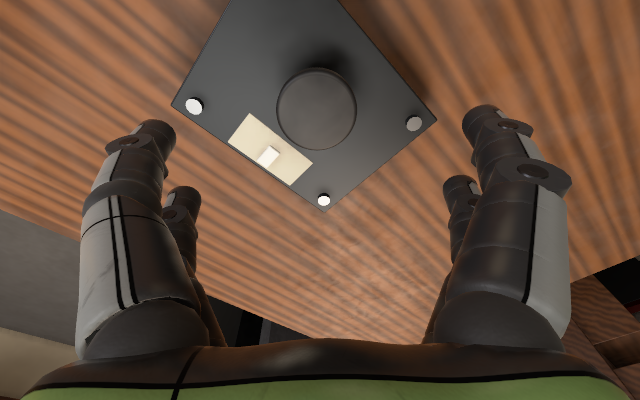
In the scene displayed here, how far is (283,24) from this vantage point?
23.3 centimetres

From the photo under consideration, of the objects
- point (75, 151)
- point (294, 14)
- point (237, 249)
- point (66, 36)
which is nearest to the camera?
point (294, 14)

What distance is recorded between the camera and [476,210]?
0.071 m

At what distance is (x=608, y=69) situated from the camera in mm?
300

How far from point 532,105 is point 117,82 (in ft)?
1.604

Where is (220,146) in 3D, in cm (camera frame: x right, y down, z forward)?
(-13.2, -7.1, 35.3)

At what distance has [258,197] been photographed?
40.6cm

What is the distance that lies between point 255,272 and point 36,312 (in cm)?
284.9

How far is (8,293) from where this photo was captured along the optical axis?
6.580ft

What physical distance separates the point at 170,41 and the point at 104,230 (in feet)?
0.979

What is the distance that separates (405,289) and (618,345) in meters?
0.708

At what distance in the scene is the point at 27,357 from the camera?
2.313 metres

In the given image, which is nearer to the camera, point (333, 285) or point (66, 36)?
point (66, 36)

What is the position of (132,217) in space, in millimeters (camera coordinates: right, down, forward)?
(-45, 4, 64)

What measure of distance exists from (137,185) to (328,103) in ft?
0.631

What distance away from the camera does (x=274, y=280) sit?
1.759ft

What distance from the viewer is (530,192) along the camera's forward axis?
2.54 inches

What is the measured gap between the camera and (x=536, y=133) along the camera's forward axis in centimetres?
34.7

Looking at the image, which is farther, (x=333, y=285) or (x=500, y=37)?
(x=333, y=285)

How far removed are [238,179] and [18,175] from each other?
308 millimetres

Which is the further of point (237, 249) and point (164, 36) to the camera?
point (237, 249)

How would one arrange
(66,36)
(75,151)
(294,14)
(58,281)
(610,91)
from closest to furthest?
(294,14)
(66,36)
(610,91)
(75,151)
(58,281)

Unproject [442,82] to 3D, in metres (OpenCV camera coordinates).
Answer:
(0.141, -0.135, 0.307)
